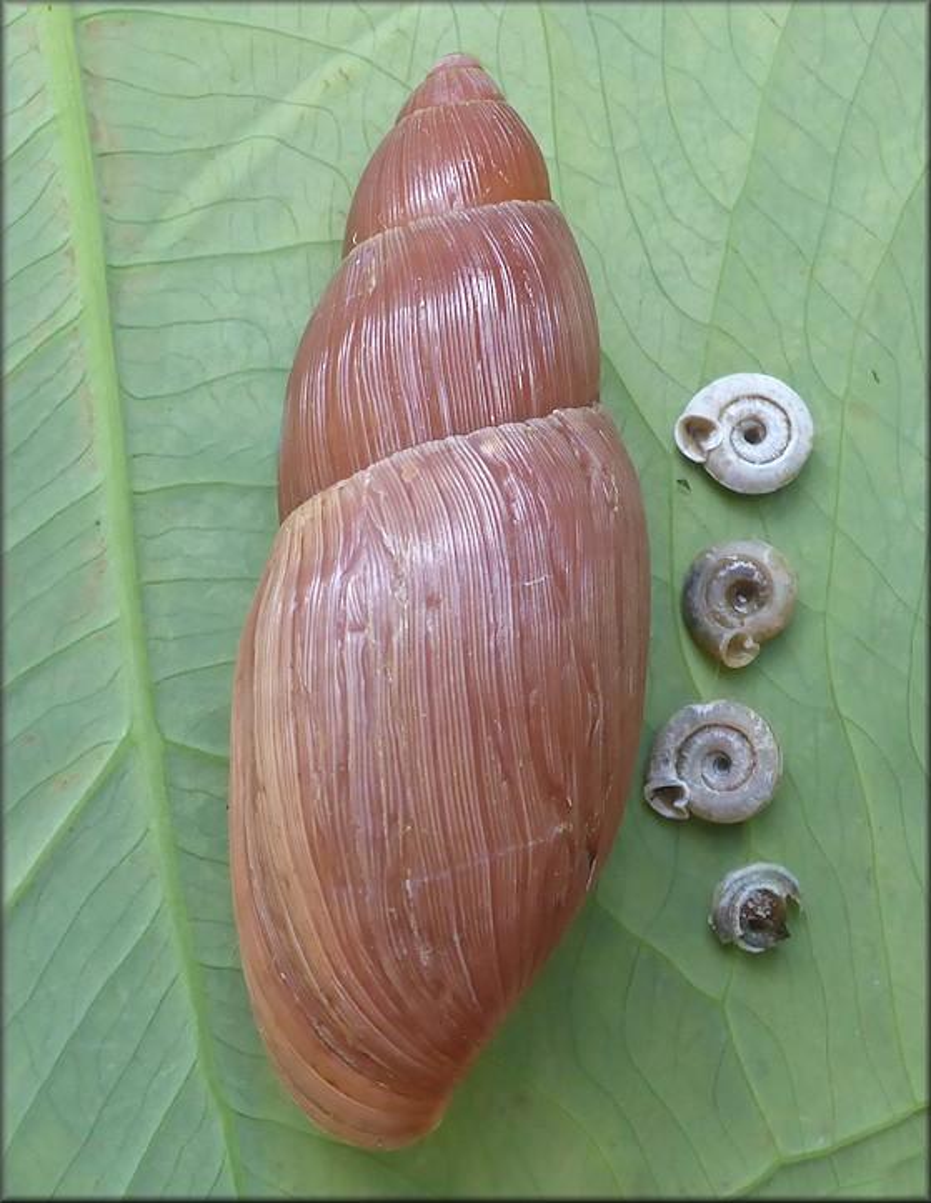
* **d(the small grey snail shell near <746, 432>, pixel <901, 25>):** 0.03 meters.
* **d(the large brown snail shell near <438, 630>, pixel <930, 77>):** 0.06 meters.
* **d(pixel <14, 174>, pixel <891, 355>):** 0.06 meters.
